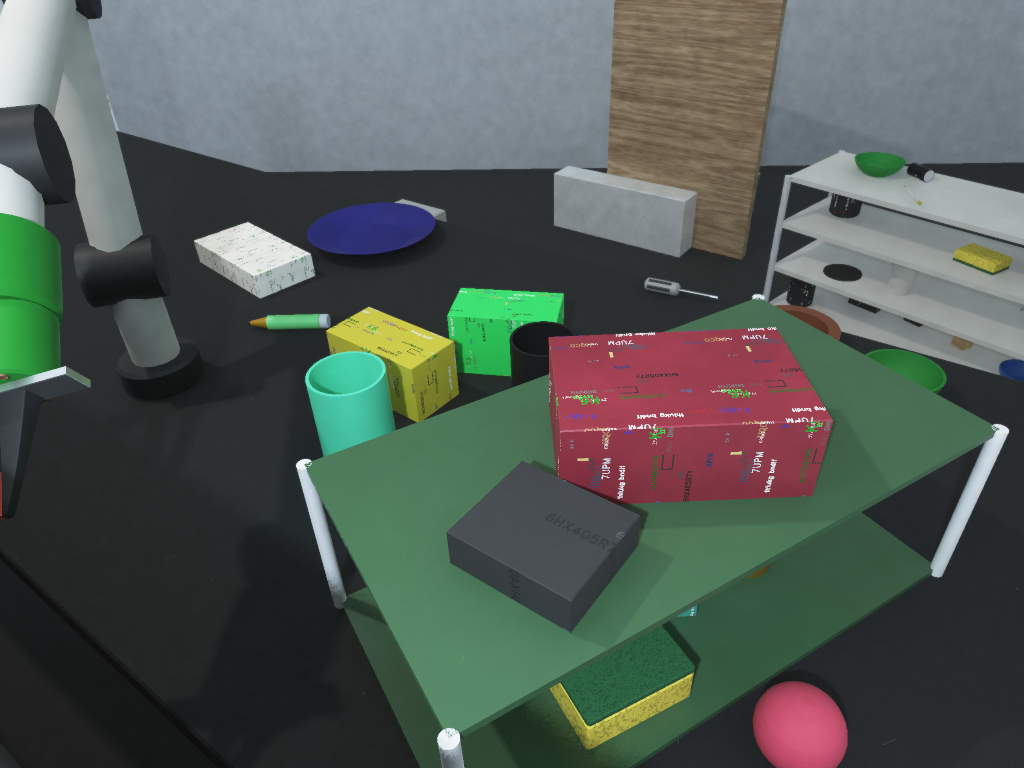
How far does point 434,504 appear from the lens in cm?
47.3

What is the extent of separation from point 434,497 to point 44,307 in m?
0.278

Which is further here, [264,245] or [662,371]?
[264,245]

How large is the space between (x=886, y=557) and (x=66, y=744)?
1.559 meters

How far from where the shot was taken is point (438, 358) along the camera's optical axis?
77.4cm

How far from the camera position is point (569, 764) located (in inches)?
18.88

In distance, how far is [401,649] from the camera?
1.270 ft

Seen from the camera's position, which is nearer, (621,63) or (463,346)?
(463,346)

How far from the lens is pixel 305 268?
106.1 cm

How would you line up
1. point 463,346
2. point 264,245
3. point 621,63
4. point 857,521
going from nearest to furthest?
point 857,521 → point 463,346 → point 264,245 → point 621,63

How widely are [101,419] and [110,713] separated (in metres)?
1.000

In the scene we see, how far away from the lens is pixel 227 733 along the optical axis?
1.675 feet

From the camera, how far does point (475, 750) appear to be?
0.489 m

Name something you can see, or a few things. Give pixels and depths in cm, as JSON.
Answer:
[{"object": "marker", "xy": [293, 321], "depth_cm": 94.4}, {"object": "plate", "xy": [371, 229], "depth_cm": 120.0}]

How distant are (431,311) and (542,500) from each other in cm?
58.6

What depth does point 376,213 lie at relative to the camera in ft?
4.031

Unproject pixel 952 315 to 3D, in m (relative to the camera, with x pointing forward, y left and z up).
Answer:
(1.860, -1.117, 0.174)

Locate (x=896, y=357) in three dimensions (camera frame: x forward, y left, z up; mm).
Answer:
(811, -425, 29)
